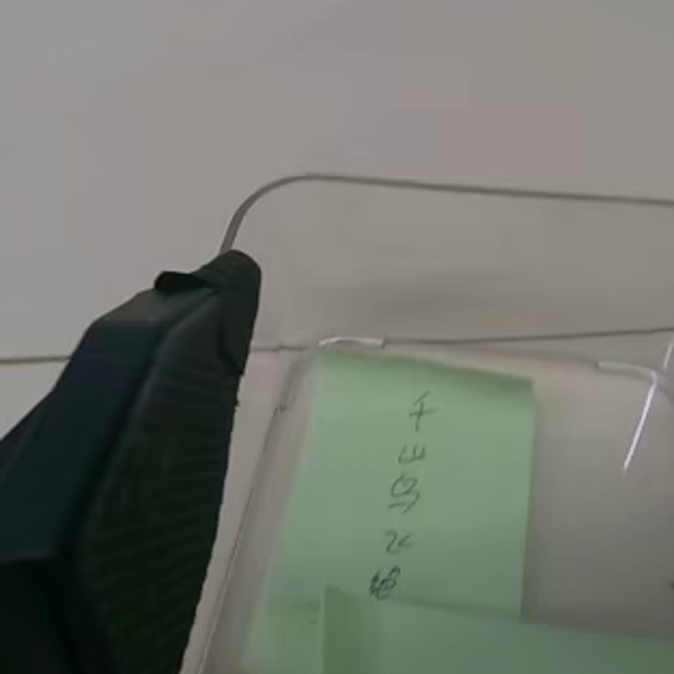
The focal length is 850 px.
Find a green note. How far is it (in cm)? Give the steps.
Location: (408, 507)
Endpoints: (281, 534), (522, 576)
Apparent size = sqrt((522 - 281)**2 + (576 - 534)**2) = 245 px
Actual size ~ 5.1 cm
Depth = focal length * actual size / apparent size = 850 * 5.1 / 245 = 17.7 cm
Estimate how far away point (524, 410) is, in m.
0.19
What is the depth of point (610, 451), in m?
0.19
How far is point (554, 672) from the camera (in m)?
0.15
